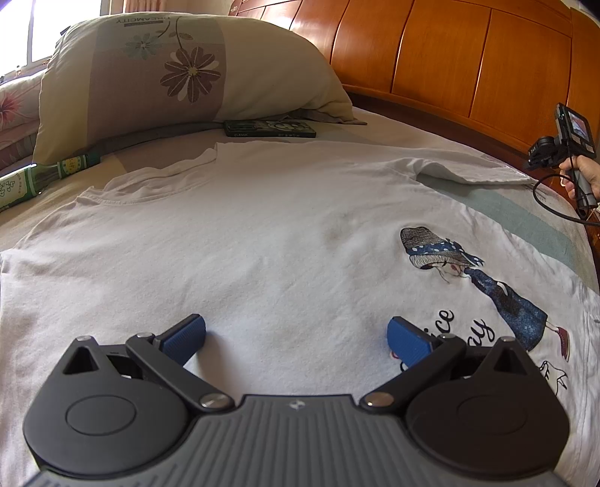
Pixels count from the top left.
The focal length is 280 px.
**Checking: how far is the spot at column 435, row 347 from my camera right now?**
Approximately 9.4 centimetres.

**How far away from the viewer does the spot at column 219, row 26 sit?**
Approximately 39.7 centimetres.

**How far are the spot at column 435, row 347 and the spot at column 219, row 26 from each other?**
Approximately 60.2 centimetres.

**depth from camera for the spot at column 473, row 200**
Approximately 30.8 centimetres.

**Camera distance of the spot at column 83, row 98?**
Approximately 28.4 centimetres.

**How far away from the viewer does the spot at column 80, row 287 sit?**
Approximately 15.2 centimetres.

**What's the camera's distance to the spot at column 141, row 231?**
Approximately 20.6 centimetres.

